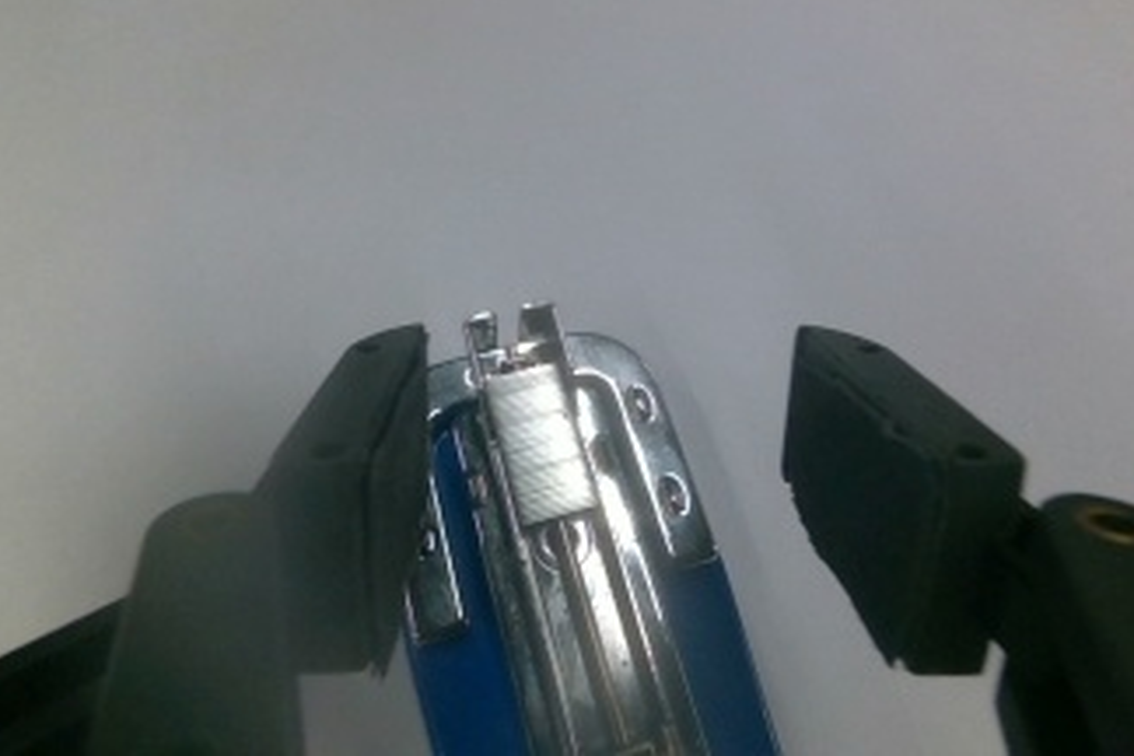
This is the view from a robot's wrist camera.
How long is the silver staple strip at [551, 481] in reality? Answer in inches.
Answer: It measures roughly 0.9 in.
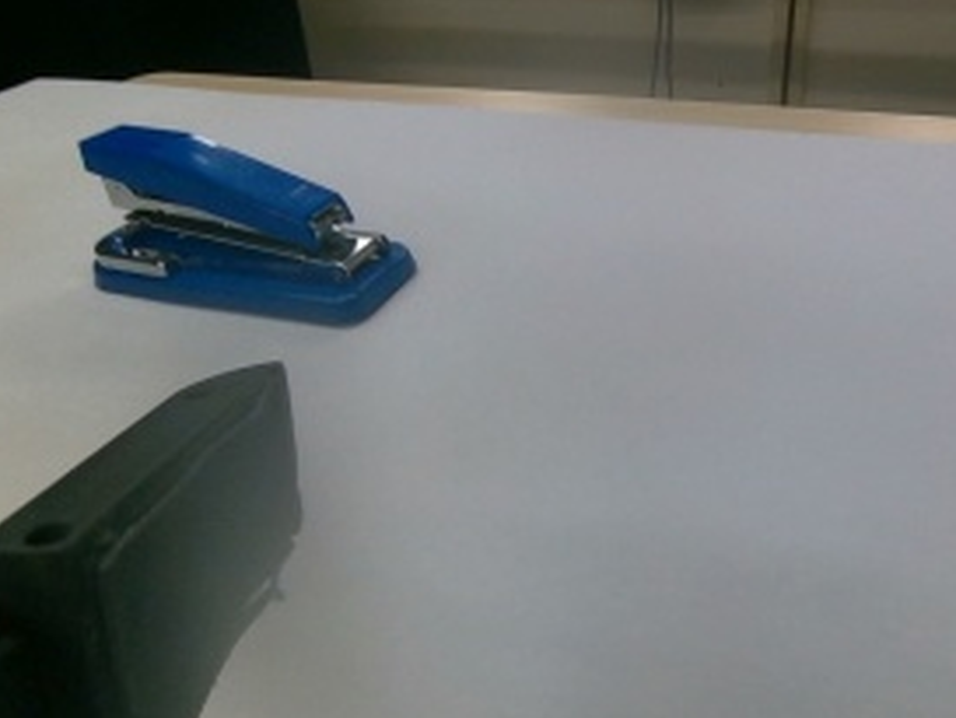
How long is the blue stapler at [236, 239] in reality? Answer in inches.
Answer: It measures roughly 4.8 in.
